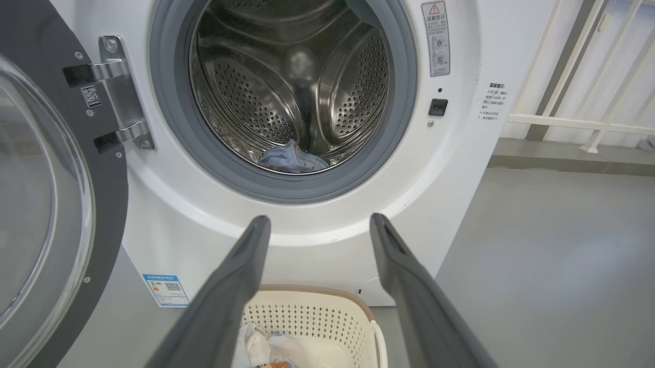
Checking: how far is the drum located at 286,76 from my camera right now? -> Looks like 63 cm.
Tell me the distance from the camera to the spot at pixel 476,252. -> Close to 71 cm.
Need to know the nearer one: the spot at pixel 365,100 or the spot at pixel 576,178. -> The spot at pixel 365,100 is in front.
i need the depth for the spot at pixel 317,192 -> I'd estimate 39 cm.
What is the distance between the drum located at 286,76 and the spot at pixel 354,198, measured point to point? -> Close to 40 cm.
